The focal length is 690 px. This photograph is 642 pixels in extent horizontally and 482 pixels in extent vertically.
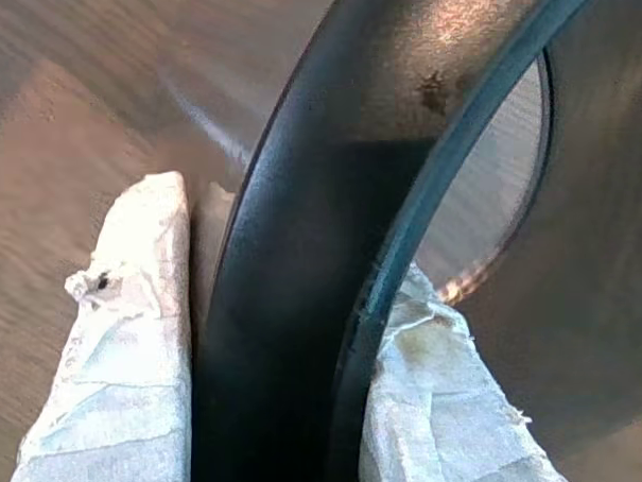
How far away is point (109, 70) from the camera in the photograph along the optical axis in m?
0.446

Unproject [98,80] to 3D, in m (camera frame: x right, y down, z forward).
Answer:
(-0.150, -0.109, 0.445)

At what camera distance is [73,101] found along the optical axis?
0.442m

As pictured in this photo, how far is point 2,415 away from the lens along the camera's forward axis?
1.556ft

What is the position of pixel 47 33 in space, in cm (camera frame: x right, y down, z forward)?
(-17.9, -13.7, 42.6)

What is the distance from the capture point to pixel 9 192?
0.438 meters

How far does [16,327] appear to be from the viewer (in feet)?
1.515

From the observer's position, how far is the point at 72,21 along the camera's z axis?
430 mm

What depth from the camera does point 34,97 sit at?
43.1 cm

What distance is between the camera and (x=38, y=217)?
450mm

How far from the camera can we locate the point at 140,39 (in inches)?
17.62

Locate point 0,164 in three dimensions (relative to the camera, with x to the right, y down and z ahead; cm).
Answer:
(-21.5, -5.2, 43.1)
